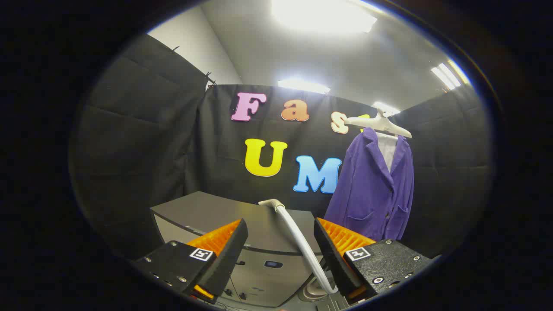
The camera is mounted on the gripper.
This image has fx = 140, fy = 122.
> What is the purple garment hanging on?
It is hanging on a white hanger.
> Distance of pixel column 354, row 102 from the lens?
approx. 116.5 centimeters
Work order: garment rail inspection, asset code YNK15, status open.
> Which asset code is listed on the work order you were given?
The asset code listed is YNK15.
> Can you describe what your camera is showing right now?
Through a round fisheye view, I see my two gripper fingers in front of a grey cabinet, with a purple jacket on a white hanger and colourful letters on a black curtain behind.
